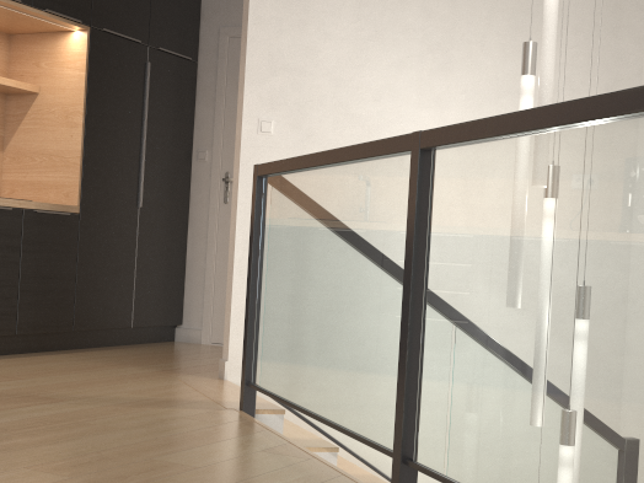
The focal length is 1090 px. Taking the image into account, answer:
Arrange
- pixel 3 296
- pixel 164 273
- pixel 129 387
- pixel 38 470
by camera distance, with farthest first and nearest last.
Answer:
pixel 164 273 > pixel 3 296 > pixel 129 387 > pixel 38 470

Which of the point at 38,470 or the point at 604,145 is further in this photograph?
the point at 38,470

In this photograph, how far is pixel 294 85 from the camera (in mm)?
5478

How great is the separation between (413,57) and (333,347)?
8.39 feet

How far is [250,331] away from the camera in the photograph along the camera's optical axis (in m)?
4.40

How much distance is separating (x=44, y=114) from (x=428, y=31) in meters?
2.31

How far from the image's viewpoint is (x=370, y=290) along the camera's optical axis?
3.28 meters

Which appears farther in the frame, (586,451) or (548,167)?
(548,167)

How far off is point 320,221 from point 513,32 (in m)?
2.60

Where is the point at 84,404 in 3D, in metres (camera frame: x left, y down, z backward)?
(0.94, 0.65, -4.26)

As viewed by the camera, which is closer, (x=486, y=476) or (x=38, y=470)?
(x=486, y=476)

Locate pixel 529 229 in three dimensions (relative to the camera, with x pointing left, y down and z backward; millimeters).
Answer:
(-454, -27, -2452)

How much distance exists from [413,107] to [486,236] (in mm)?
3143

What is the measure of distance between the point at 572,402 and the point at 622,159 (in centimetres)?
50

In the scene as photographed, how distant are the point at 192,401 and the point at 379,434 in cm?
159

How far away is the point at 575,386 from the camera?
88.4 inches

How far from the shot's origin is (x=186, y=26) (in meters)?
7.22

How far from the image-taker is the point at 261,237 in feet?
14.3

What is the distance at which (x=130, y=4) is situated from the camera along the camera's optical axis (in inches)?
261

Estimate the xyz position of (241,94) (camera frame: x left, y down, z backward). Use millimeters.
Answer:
(403, -735, -5432)

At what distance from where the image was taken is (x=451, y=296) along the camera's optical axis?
2.78 meters

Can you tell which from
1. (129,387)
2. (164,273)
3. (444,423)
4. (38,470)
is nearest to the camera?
(444,423)

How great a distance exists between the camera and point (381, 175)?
3.25 m
